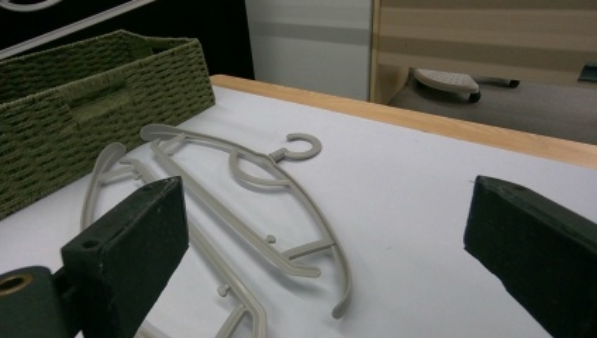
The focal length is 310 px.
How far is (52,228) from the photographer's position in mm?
347

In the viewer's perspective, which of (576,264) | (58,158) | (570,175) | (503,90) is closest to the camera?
(576,264)

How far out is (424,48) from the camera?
1.333 meters

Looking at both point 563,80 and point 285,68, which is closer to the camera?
point 563,80

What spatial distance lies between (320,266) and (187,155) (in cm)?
27.1

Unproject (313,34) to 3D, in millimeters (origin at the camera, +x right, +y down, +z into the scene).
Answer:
(81, -686, 1545)

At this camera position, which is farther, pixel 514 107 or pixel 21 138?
pixel 514 107

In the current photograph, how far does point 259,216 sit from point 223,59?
139.2 centimetres

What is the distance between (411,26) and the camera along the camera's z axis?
131.5 centimetres

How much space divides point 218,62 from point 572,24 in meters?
1.410

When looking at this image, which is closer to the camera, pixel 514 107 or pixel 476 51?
pixel 476 51

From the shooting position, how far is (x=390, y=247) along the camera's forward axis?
0.939 ft

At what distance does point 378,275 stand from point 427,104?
166.0 centimetres

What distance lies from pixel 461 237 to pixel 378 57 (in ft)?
4.440

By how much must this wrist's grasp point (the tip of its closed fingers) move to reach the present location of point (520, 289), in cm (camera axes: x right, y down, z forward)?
(4.6, 2.1, -3.7)

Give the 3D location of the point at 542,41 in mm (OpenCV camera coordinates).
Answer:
(882, -461, 1089)

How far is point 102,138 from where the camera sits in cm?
43.4

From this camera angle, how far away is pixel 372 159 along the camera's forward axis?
0.398m

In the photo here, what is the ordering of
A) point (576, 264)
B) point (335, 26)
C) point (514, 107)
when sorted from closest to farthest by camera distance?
point (576, 264)
point (335, 26)
point (514, 107)

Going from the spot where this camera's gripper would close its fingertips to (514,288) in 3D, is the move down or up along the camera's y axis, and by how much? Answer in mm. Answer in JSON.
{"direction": "down", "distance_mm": 22}

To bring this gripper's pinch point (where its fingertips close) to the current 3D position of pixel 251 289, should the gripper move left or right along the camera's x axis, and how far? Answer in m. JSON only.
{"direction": "left", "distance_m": 0.049}

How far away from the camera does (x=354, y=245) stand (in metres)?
0.292

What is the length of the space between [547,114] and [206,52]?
1708mm

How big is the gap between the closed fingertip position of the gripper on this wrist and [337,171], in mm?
275

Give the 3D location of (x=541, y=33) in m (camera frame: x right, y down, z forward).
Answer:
(0.868, -0.487, 1.078)

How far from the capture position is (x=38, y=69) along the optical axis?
1.806ft

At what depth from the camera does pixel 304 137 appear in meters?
0.449
